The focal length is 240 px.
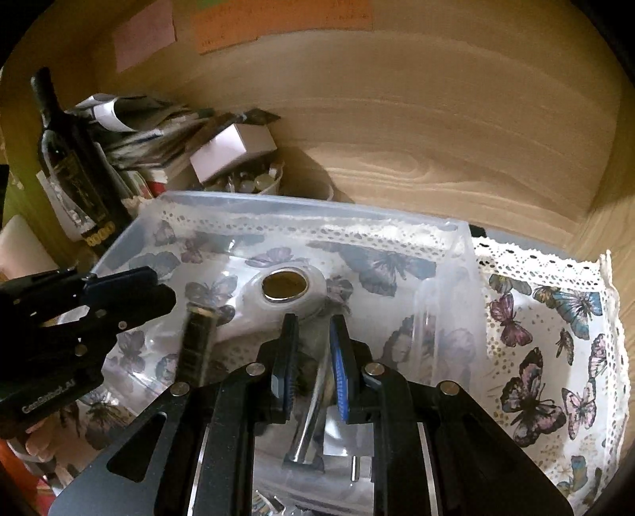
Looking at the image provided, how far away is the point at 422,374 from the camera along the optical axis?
0.472 ft

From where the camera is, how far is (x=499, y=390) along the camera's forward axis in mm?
122

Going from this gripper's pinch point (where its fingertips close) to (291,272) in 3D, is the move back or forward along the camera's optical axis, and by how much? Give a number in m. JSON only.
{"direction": "forward", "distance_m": 0.035}

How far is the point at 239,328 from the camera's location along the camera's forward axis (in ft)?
0.50

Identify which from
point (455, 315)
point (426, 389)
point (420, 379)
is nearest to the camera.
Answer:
point (426, 389)

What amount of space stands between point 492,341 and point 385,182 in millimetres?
203

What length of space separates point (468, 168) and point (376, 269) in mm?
159

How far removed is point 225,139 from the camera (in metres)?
0.21

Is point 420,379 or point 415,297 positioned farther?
point 415,297

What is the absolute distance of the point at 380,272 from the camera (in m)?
0.20

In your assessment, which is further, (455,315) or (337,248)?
(337,248)

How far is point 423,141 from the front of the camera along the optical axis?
0.21m

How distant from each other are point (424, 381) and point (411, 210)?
8.06 inches

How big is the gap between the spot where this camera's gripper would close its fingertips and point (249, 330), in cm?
4.8

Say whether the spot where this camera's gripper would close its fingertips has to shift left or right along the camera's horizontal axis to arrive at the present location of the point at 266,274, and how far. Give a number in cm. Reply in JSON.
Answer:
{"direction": "left", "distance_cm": 3.1}

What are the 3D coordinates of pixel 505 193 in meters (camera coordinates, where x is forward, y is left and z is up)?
(0.212, -0.228, 0.082)

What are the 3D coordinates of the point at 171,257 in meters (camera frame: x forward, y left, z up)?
(0.234, 0.151, 0.007)

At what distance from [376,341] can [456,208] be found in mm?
198

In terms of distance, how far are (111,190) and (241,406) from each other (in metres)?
0.29

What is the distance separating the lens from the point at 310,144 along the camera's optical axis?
0.26 metres

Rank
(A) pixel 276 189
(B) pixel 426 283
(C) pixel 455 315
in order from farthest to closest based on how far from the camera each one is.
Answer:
(A) pixel 276 189 → (B) pixel 426 283 → (C) pixel 455 315

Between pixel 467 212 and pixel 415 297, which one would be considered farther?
pixel 467 212

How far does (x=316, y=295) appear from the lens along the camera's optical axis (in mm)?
157

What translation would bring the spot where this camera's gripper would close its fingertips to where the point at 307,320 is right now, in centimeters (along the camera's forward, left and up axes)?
(3.6, 0.4, -0.3)

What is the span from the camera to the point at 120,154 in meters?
0.18

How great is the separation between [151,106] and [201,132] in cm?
11.2

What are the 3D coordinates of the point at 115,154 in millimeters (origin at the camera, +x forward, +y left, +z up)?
(186, 216, 121)
